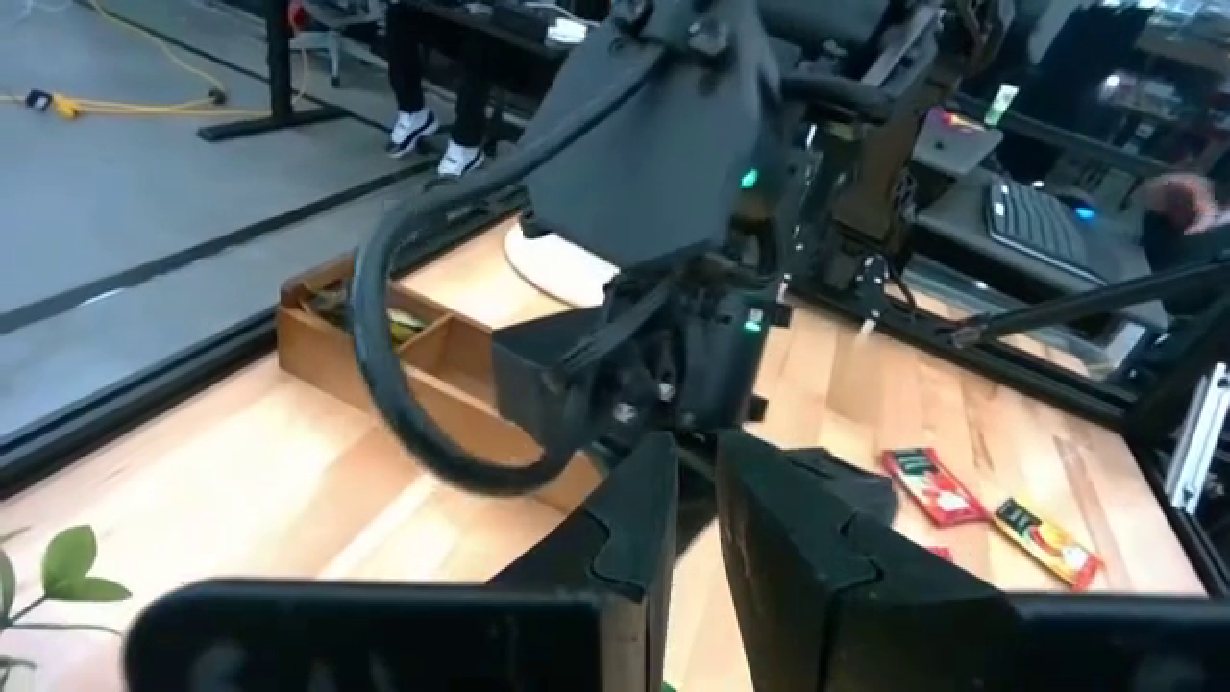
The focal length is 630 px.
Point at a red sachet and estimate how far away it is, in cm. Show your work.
Pixel: (936, 491)
Opposite edges: (901, 450), (965, 522)
Apparent span = √((965 - 901)² + (522 - 450)²) = 96 px
Real span ≈ 7.3 cm
Distance = focal length × real span / apparent span = 630 × 7.3 / 96 = 47.9 cm
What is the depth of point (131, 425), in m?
0.347
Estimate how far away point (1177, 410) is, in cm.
64.1
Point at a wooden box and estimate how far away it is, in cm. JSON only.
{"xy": [446, 352], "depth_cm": 45.2}
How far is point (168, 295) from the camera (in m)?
1.632
